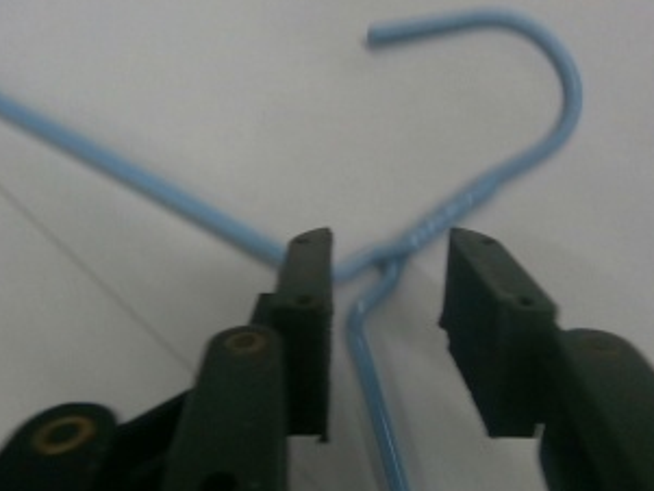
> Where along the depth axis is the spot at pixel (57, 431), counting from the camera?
Somewhere near 5.8 centimeters.
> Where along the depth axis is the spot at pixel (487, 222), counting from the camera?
Somewhere near 12.9 centimeters.
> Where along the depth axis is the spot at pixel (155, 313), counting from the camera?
Somewhere near 12.6 centimeters.
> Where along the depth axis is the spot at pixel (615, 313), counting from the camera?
Somewhere near 12.5 centimeters.
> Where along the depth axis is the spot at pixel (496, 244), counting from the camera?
Somewhere near 9.0 centimeters.
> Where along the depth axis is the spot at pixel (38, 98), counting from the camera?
Somewhere near 13.6 centimeters.
